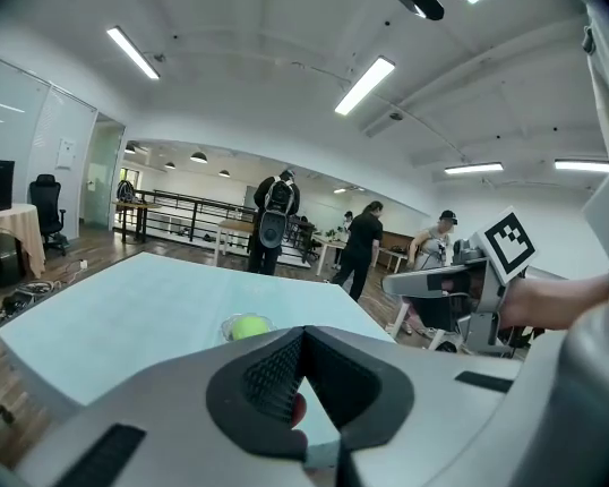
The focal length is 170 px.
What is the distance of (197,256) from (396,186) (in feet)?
14.709

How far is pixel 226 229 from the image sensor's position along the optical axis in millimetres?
2174

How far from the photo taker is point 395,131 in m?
3.002

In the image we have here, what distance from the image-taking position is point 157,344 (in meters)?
0.292

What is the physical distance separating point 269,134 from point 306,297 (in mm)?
3185

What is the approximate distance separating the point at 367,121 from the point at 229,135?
272.7cm

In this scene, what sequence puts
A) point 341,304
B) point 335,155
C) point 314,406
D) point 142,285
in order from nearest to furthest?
point 314,406, point 142,285, point 341,304, point 335,155

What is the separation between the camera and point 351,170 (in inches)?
134.28

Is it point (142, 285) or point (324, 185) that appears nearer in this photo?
point (142, 285)

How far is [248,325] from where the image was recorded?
41.1 cm

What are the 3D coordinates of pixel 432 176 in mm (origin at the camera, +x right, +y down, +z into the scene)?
(3527, -1856, 3931)

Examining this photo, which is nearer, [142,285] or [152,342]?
[152,342]

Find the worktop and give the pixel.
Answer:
[126,310]

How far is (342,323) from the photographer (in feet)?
2.021

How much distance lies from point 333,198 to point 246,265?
137.63 inches

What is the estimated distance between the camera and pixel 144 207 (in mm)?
2120

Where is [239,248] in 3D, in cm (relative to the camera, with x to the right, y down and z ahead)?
(-137.7, 10.5, 347.3)

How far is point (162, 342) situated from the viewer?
1.000 ft

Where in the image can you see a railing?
(178,203)
